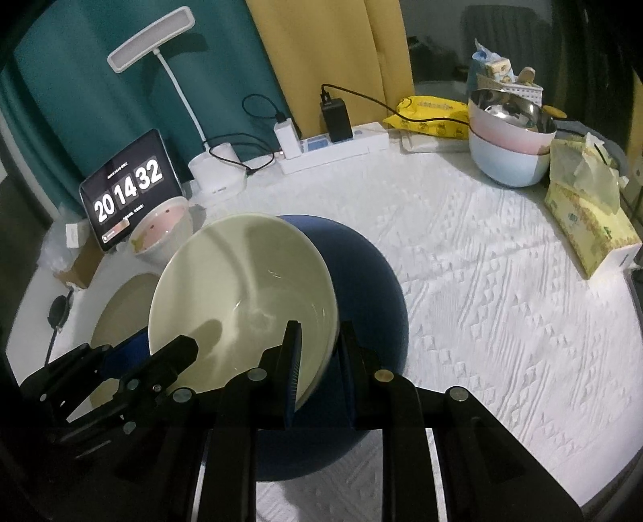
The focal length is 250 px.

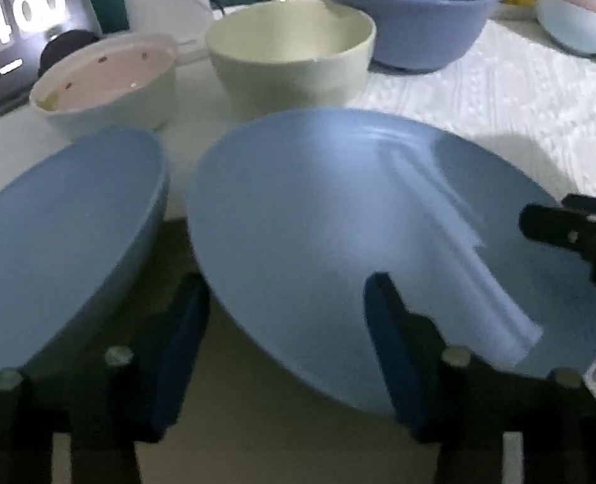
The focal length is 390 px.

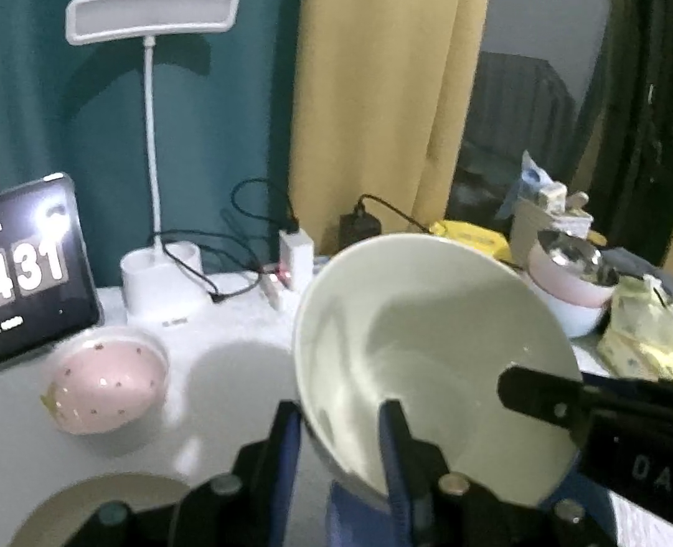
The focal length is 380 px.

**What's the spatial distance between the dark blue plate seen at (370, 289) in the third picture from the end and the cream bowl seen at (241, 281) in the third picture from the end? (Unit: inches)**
Around 3.7 inches, point to point.

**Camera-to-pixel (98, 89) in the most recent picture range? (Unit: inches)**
Somewhere near 11.9 inches.

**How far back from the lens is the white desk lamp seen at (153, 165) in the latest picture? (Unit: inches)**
It's about 13.4 inches away.

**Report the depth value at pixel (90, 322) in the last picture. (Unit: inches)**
Its depth is about 13.6 inches.

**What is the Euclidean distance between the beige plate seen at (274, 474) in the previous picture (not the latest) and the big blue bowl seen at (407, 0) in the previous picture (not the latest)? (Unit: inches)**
roughly 11.0 inches

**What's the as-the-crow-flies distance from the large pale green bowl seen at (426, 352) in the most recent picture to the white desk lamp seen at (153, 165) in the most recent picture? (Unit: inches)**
Close to 12.3 inches.

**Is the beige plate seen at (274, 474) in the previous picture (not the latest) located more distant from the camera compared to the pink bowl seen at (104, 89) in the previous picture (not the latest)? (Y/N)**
N

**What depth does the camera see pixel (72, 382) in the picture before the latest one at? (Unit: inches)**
It's roughly 2.6 inches from the lens.

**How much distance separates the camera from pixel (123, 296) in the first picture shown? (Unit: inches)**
It's 10.0 inches away.

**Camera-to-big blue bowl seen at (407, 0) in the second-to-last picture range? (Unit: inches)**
Approximately 8.6 inches.

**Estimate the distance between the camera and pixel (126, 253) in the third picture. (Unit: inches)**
Roughly 16.0 inches.

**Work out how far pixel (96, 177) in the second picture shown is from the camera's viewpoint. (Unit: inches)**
I'd say 8.3 inches.

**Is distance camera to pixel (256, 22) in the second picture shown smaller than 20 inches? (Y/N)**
Y

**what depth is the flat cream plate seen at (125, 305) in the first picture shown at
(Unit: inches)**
Roughly 9.9 inches.

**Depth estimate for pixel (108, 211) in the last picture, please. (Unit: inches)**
Approximately 14.8 inches.

